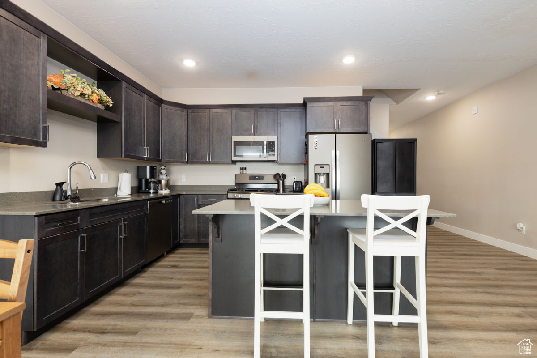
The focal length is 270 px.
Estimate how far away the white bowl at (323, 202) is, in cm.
218.9
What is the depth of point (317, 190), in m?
2.248
